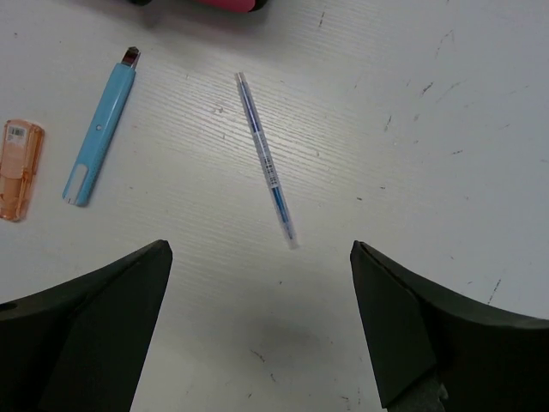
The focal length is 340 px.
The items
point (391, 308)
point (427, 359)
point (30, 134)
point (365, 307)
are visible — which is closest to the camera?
point (427, 359)

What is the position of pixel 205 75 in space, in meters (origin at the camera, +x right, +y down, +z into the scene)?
(-0.059, -0.116, 0.286)

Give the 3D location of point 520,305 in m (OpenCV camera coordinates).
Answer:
(0.214, 0.082, 0.290)

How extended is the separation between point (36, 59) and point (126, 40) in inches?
3.14

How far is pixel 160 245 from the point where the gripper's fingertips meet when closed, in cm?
4.2

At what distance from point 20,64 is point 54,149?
0.08 m

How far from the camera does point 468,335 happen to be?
61 millimetres

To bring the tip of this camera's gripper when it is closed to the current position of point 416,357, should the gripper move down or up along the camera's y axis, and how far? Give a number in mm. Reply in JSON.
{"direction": "down", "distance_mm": 20}

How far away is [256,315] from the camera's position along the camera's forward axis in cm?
29.2

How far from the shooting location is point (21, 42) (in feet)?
0.94

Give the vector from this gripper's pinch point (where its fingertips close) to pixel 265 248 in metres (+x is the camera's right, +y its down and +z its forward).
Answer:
(-0.002, 0.016, 0.140)

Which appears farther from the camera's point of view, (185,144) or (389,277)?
(185,144)

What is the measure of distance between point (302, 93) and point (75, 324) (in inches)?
9.97

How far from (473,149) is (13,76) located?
0.40 meters

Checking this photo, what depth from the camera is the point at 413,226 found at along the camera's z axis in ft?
0.95

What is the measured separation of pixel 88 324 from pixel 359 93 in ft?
0.88

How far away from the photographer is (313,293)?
0.953 ft

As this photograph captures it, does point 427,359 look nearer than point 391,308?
Yes

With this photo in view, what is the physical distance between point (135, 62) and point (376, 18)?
0.683ft

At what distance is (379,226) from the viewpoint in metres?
0.29

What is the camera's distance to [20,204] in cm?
28.2

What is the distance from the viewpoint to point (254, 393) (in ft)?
0.96

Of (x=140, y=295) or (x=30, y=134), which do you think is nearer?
(x=140, y=295)

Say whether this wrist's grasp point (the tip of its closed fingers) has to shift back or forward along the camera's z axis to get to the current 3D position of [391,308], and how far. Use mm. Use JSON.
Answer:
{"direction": "back", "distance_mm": 49}

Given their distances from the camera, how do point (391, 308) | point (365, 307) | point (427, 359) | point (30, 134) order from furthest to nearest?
point (30, 134)
point (365, 307)
point (391, 308)
point (427, 359)

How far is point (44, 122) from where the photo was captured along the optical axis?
28.8 cm

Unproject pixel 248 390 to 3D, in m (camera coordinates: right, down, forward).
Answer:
(-0.023, 0.157, 0.294)
